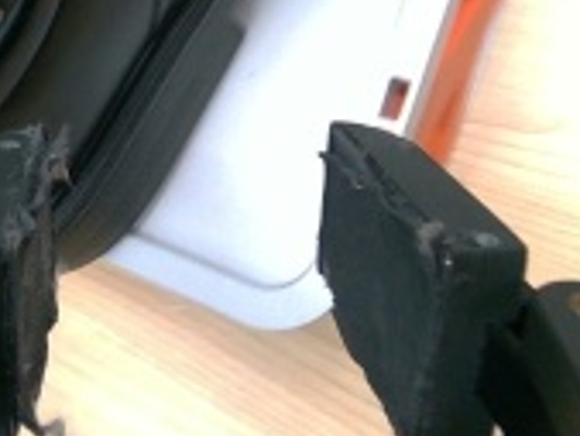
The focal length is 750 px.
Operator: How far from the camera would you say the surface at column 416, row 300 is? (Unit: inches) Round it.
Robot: 3 in
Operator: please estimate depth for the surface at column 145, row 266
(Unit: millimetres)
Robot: 193 mm
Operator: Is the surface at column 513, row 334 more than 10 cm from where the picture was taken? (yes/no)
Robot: no
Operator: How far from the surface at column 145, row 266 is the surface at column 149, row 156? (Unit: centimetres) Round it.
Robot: 3 cm
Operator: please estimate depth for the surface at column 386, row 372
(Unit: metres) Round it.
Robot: 0.09 m
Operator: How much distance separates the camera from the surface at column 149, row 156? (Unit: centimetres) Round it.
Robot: 18 cm
